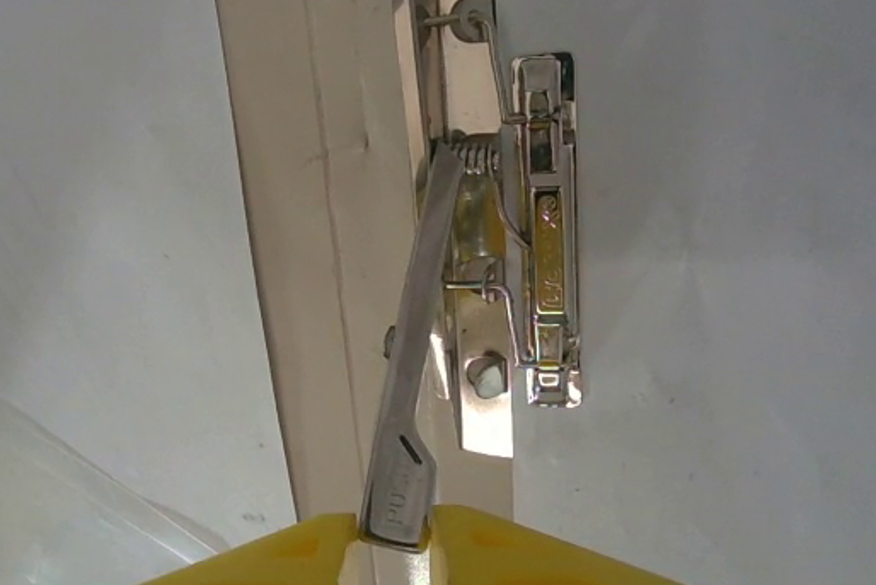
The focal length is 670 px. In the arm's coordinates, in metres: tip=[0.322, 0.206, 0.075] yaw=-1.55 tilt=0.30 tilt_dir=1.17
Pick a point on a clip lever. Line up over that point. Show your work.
Clip lever: at (421, 341)
Going straight down, the gripper lands at: (394, 541)
Offset right in the picture ≈ -0.001 m
Offset up in the picture ≈ 0.022 m
Picture right, in the arm's axes = (cos(yaw), sin(yaw)) = (cos(-1.55), sin(-1.55)) = (0.021, -1.000)
Picture up, in the arm's axes = (-sin(yaw), cos(yaw)) = (1.000, 0.021)
Move = offset right × picture right + offset up × picture up = -0.001 × (0.021, -1.000) + 0.022 × (1.000, 0.021) = (0.022, 0.001) m
New position = tip + move = (0.322, 0.206) + (0.022, 0.001) = (0.344, 0.207) m
Length of the move = √(0.022² + 0.001²) = 0.022 m
Lined up before moving (within 0.02 m)? 0.022 ≥ 0.02, so no
